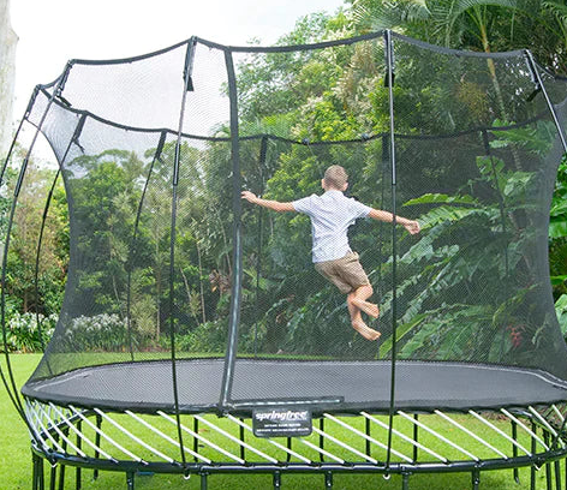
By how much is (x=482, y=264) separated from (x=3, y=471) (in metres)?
2.59

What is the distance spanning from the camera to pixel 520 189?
11.6 ft

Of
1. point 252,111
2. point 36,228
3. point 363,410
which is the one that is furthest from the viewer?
point 36,228

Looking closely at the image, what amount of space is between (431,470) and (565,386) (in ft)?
2.88

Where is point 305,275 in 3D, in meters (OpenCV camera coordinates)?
(0.10, 0.14, 3.71)

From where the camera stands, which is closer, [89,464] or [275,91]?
[89,464]

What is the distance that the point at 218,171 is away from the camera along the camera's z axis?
3481 millimetres

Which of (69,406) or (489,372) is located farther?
(489,372)

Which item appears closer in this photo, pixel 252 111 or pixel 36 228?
pixel 252 111

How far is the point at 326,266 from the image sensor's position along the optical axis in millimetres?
3711

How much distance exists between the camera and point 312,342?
3761mm

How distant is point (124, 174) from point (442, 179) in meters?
1.47

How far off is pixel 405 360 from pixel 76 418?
1.60 metres

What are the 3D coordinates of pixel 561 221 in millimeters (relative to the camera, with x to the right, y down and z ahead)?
(1675, -141, 4828)

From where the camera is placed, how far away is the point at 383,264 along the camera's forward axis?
3.97m

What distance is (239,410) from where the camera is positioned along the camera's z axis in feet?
8.86

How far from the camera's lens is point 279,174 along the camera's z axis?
3.80 metres

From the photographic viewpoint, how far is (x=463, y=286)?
11.7ft

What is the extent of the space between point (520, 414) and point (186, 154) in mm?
1741

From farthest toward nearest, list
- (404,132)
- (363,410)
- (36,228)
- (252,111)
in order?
1. (36,228)
2. (404,132)
3. (252,111)
4. (363,410)

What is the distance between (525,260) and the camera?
11.8 ft

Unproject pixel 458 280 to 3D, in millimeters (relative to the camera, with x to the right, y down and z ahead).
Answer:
(787, 160, 3608)

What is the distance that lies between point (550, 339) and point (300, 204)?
1249 mm
